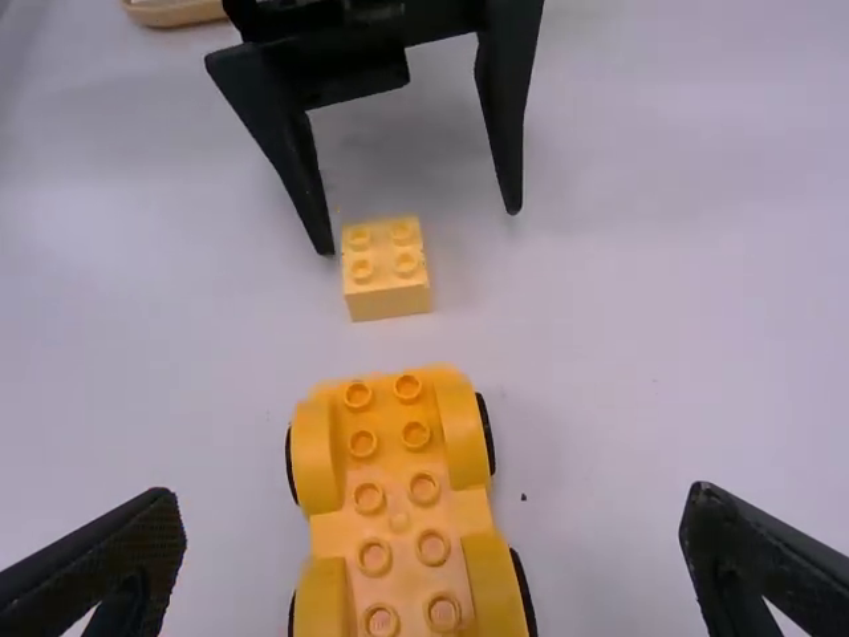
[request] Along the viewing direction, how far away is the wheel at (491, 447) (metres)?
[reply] 0.162 m
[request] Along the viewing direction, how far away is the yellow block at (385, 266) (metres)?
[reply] 0.198 m
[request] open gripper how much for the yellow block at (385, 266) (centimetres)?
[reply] 3.2 cm
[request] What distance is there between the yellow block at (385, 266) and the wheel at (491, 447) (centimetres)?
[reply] 7.9 cm
